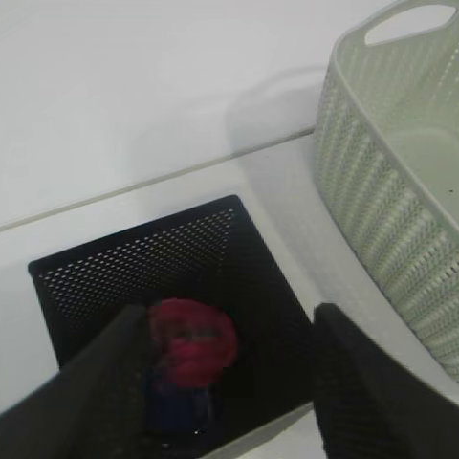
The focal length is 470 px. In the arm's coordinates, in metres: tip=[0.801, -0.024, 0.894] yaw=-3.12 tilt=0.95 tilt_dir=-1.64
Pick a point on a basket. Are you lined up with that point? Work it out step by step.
Basket: at (421, 163)
Going straight down, the gripper lands at: (192, 423)
Gap right in the image: about 0.152 m
Gap up in the image: about 0.174 m
Image right, in the arm's axes = (cos(yaw), sin(yaw)) = (cos(-3.12), sin(-3.12)) = (-1.000, -0.022)
Image up, in the arm's axes = (-sin(yaw), cos(yaw)) = (0.022, -1.000)
Move = gap right * image right + gap up * image up = 0.152 * (-1.000, -0.022) + 0.174 * (0.022, -1.000) = (-0.148, -0.177) m
New position = tip + move = (0.801, -0.024) + (-0.148, -0.177) = (0.653, -0.201) m
Length of the move = sqrt((-0.148)^2 + (-0.177)^2) = 0.231 m
Lined up (within 0.02 m)? 0.231 >= 0.02, so no
